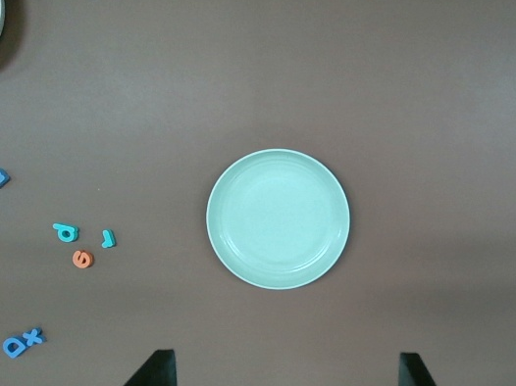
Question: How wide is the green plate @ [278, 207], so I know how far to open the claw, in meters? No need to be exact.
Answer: Around 0.20 m across.

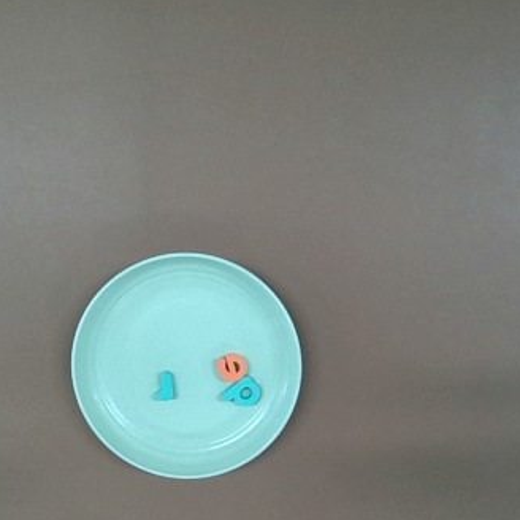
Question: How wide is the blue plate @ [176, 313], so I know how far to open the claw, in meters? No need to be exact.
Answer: Around 0.20 m across.

